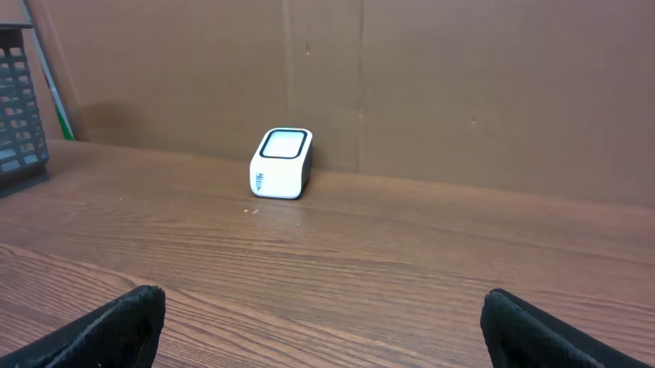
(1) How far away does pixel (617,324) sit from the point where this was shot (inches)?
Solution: 12.4 inches
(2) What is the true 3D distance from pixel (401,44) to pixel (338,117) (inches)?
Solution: 6.7 inches
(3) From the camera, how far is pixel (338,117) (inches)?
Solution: 25.0 inches
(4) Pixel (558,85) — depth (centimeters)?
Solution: 49.5 centimeters
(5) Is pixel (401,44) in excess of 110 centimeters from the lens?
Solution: no
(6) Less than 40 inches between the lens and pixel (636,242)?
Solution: yes
